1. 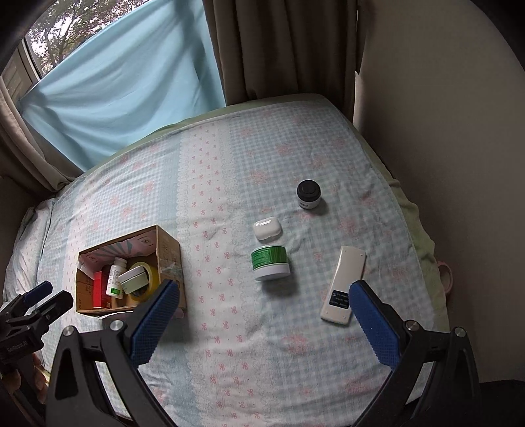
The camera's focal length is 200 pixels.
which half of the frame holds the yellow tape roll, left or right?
left

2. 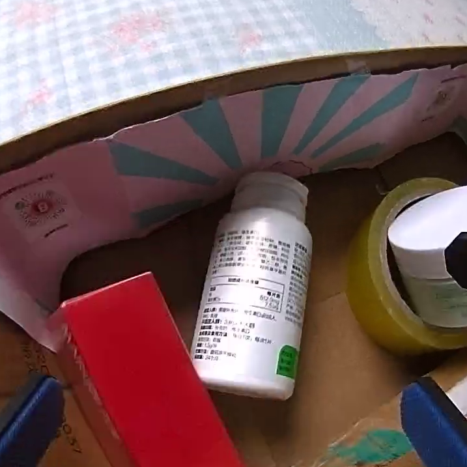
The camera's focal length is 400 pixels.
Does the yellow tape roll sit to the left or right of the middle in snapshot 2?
right

